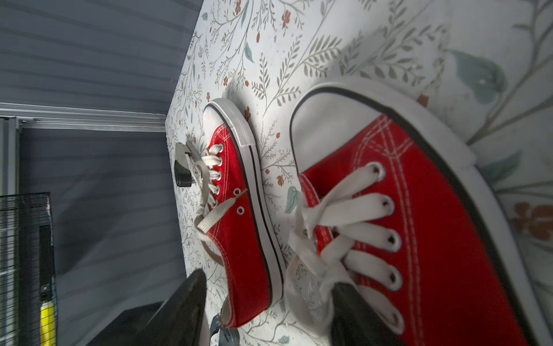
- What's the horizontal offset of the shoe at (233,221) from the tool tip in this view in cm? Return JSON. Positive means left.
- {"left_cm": 3.8}
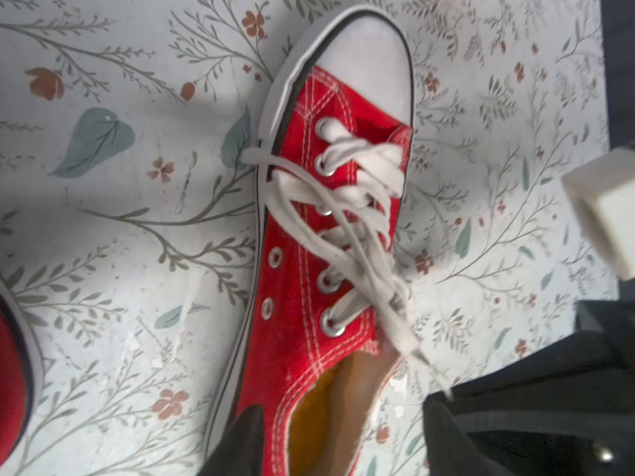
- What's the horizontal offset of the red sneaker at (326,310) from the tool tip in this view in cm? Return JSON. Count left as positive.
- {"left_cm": 0.5}
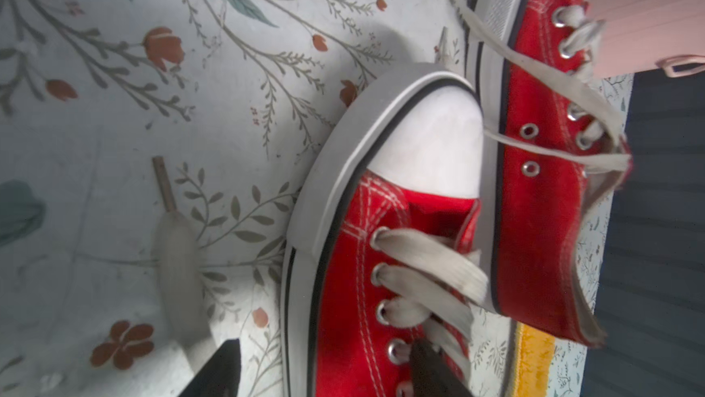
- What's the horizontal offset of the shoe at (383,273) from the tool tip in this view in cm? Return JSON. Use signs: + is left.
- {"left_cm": -2.4}
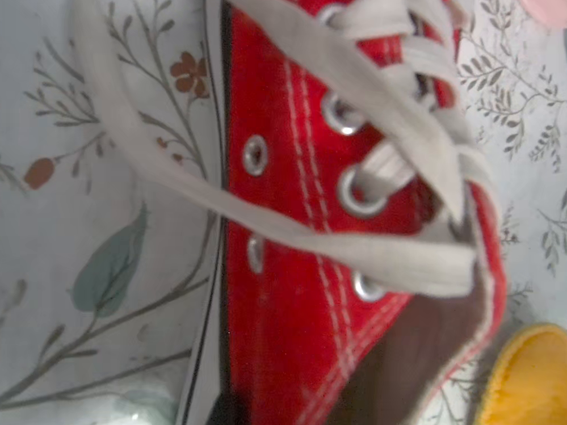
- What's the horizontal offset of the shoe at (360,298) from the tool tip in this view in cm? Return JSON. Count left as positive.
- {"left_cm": -1.9}
